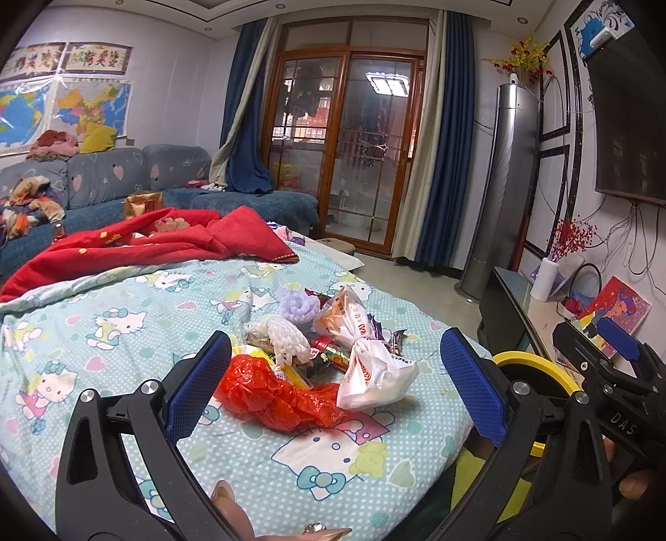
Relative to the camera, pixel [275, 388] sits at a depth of 0.19 meters.
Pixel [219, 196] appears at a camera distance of 1.98 meters.
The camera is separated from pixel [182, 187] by 2.30 meters.
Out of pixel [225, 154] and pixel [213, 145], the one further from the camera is pixel [213, 145].
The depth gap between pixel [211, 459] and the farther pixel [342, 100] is 2.08 meters.
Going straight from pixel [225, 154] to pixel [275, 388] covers 2.62 meters.
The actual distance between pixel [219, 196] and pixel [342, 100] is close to 1.55 meters.
